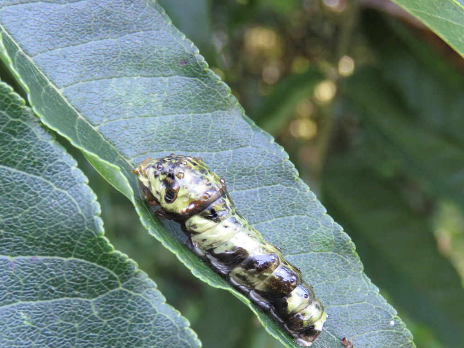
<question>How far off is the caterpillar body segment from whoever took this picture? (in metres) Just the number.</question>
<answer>0.096</answer>
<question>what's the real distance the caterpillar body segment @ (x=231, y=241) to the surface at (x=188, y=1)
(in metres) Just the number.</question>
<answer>0.042</answer>
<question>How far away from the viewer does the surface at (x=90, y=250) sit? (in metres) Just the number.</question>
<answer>0.083</answer>
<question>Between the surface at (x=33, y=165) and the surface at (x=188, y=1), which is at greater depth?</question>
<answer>surface at (x=188, y=1)</answer>
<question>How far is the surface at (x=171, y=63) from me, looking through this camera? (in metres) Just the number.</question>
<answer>0.093</answer>
